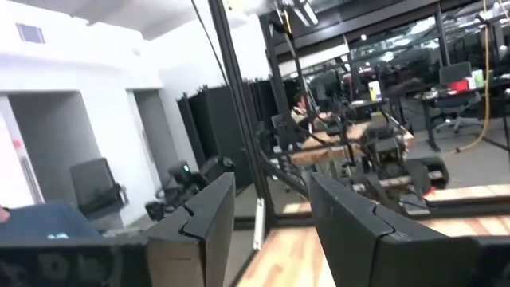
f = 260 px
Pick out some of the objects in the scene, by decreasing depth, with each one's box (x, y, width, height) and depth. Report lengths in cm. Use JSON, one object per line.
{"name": "black desk", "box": [383, 84, 54, 41], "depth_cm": 377.8}
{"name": "black metal frame", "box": [434, 2, 16, 64], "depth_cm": 364.8}
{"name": "black metal frame", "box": [481, 18, 29, 143], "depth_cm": 336.0}
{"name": "black desk", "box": [416, 78, 94, 75], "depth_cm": 327.4}
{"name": "black partition screen", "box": [189, 87, 63, 101], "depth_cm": 326.0}
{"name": "black office chair", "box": [434, 62, 49, 70], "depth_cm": 315.3}
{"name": "red box", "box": [449, 79, 20, 13], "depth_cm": 295.9}
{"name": "black office chair", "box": [70, 158, 58, 63], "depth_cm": 287.6}
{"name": "black metal frame", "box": [208, 0, 286, 285], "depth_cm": 81.5}
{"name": "black metal frame", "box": [408, 196, 102, 24], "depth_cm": 62.0}

